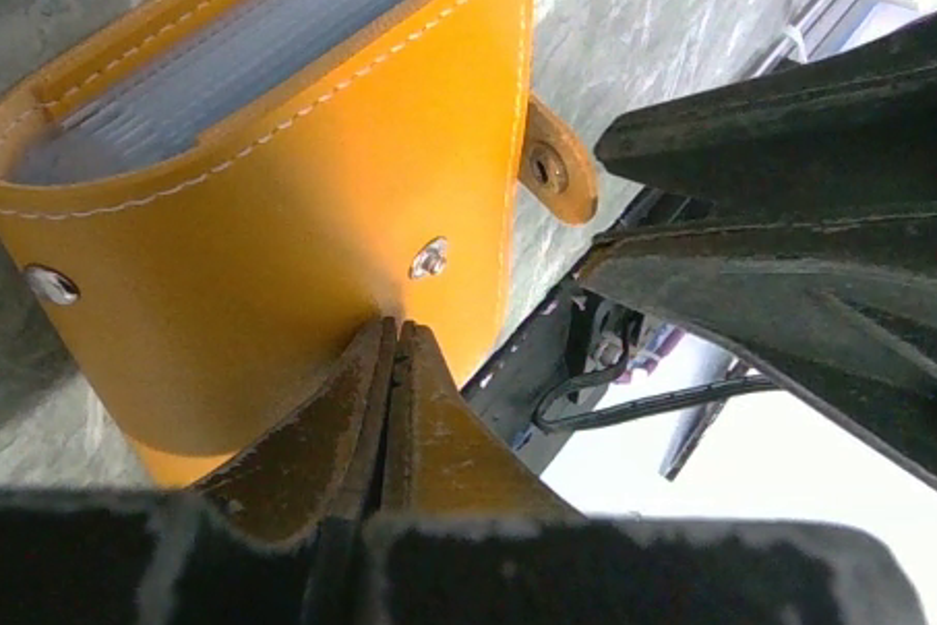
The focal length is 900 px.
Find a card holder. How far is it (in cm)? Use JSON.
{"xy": [216, 259], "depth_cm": 10.6}
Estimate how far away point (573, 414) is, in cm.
37.2
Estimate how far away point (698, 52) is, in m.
0.320
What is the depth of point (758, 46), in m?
0.389
